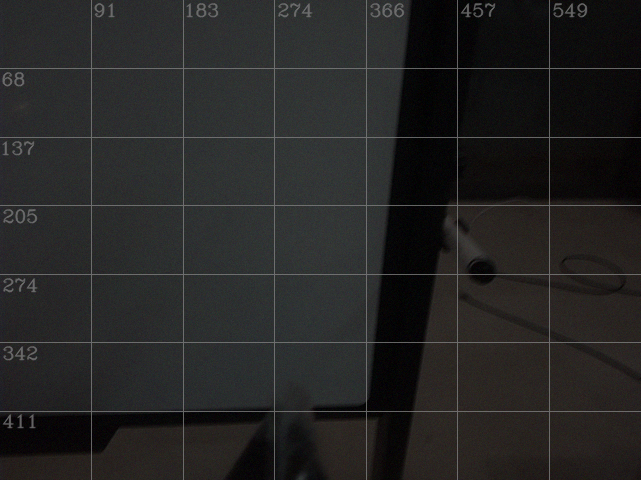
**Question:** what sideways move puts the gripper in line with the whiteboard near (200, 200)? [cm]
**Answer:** 7.8 to the left

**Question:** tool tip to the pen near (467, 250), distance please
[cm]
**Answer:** 20.9

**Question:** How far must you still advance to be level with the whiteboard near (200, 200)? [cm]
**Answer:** 20.6

